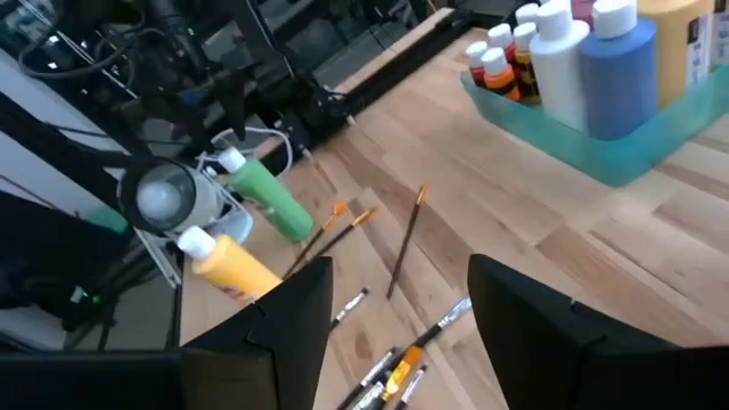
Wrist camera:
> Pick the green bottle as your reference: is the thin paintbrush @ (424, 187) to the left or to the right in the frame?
Right.
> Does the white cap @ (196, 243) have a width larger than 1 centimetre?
Yes.
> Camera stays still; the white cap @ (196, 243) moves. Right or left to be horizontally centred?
Right.
